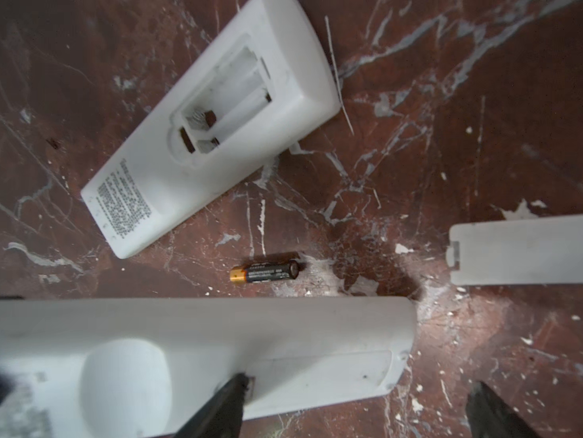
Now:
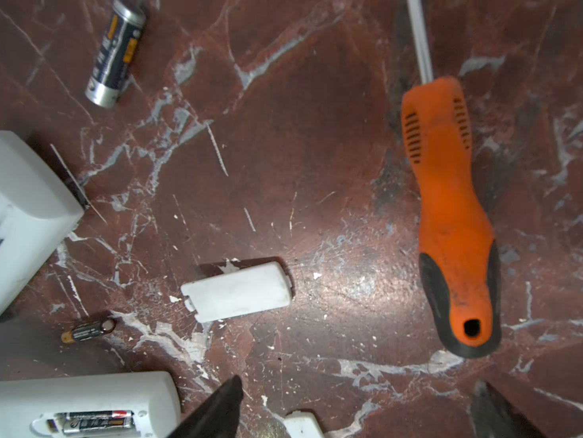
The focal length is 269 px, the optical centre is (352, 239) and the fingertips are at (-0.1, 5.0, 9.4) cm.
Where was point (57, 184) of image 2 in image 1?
[326, 66]
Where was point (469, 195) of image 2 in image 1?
out of view
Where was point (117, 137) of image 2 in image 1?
[434, 6]
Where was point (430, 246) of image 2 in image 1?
out of view
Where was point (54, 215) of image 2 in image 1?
[322, 99]
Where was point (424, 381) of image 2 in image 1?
out of view
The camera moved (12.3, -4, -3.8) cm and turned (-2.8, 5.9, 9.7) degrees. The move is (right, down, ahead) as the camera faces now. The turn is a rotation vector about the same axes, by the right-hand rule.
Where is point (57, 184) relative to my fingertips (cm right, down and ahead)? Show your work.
Same point in image 1: (326, 66)
Lens distortion: small
Without the rotation = (326, 66) rotated by (2.8, -5.9, -9.7) degrees = (265, 53)
Shift in x = 265 − 57 = 208 px
Pixels from centre = 265 − 352 = -87 px
Depth = (focal length × move right − pixels from centre × move ahead) / shift = (269 × 12.3 − (-87) × (-3.8)) / 208 = (3308.7 − 330.6) / 208 = 2978.1 / 208 = 14.3 cm
Right of the camera = (x − centre x) × depth / focal length = (57 − 352) × 14.3 / 269 = -15.7 cm
Down from the camera = (y − centre y) × depth / focal length = (184 − 239) × 14.3 / 269 = -2.9 cm
From the fingertips = (right, down, depth) − fingertips = (-15.7, -2.9, 14.3) − (-0.1, 5.0, 9.4) = (-15.6, -7.9, 4.9) cm
If I closed now, would that point be between the fingertips? no
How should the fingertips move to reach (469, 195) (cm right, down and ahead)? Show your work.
Same point in image 1: out of view, so can't triangulate
Estimated depth ≈ 9.5 cm
Right of the camera = (x − centre x) × depth / focal length = (469 − 352) × 9.5 / 269 = 4.1 cm
Down from the camera = (y − centre y) × depth / focal length = (195 − 239) × 9.5 / 269 = -1.6 cm
From the fingertips = (right, down, depth) − fingertips = (4.1, -1.6, 9.5) − (-0.1, 5.0, 9.4) = (4.2, -6.6, 0.1) cm
If I closed now, would that point be between the fingertips? no
